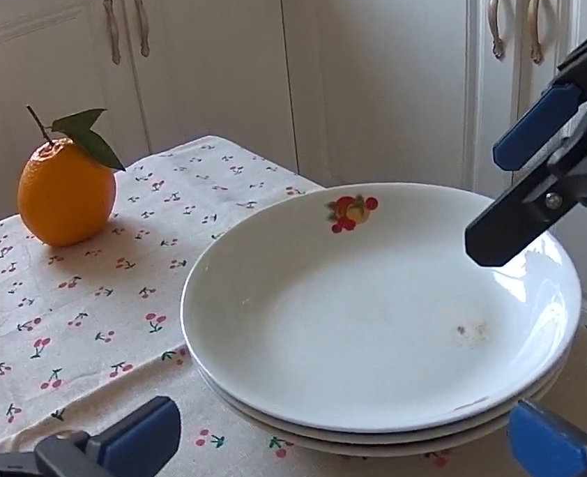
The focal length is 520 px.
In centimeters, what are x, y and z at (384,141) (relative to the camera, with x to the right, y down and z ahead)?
(18.6, -20.2, 105.9)

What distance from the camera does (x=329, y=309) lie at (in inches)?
10.66

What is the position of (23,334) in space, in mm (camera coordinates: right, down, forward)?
(-176, 58, 299)

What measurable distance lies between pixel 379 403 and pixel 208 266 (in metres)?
0.109

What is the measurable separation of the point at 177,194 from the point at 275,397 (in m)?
0.276

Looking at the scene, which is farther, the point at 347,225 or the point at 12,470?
the point at 347,225

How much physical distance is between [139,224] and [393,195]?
0.209 metres

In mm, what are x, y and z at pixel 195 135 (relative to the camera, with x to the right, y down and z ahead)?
(-228, -238, 1174)

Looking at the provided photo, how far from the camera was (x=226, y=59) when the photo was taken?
3.733 feet

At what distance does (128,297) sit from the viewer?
1.057ft

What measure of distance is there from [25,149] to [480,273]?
3.174 ft

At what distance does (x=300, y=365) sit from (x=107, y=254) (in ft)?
0.667

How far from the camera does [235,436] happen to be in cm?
22.0

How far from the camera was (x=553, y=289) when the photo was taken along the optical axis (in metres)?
0.217

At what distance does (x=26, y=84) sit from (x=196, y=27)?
15.18 inches

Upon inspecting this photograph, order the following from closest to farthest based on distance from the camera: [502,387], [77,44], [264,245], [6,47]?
[502,387]
[264,245]
[6,47]
[77,44]

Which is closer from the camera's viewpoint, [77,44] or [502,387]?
[502,387]

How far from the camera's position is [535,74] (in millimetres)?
705

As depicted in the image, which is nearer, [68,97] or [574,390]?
[574,390]

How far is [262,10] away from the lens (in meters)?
1.134

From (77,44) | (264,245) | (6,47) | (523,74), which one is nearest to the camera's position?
(264,245)

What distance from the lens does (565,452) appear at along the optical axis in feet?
0.305

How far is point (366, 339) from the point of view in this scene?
248 mm
